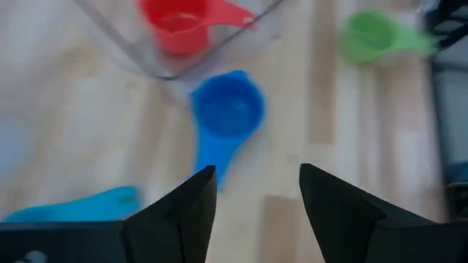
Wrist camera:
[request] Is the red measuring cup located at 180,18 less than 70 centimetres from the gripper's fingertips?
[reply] yes
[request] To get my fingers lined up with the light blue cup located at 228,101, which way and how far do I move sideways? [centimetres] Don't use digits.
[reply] left by two centimetres
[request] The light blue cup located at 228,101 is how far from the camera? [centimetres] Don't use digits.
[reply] thirty-one centimetres
